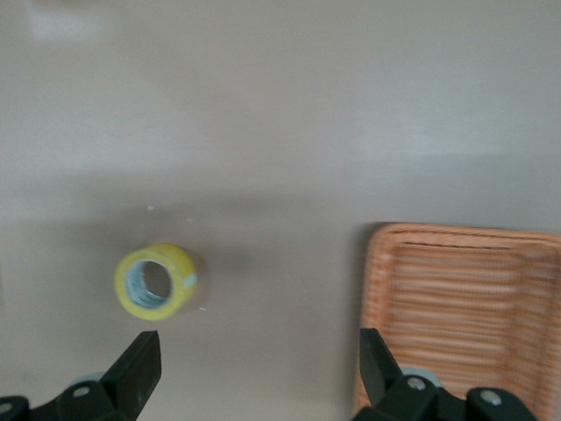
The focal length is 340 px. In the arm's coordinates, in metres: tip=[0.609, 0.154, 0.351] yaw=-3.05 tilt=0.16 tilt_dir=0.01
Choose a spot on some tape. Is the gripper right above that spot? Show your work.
Tape: pixel (137, 298)
Spot straight below the gripper: (309, 228)
Error right in the image ≈ -0.255 m
Error up in the image ≈ -0.103 m
Image right, in the arm's axes = (cos(yaw), sin(yaw)) = (cos(-3.05), sin(-3.05)) = (-0.996, -0.091)
Image up, in the arm's axes = (-sin(yaw), cos(yaw)) = (0.091, -0.996)
Move = error right × image right + error up × image up = -0.255 × (-0.996, -0.091) + (-0.103) × (0.091, -0.996) = (0.245, 0.126) m
Target = tip + move = (0.609, 0.154) + (0.245, 0.126) = (0.854, 0.280) m
Length of the move = √(0.245² + 0.126²) = 0.276 m
Lined up (within 0.02 m)? 0.276 ≥ 0.02, so no
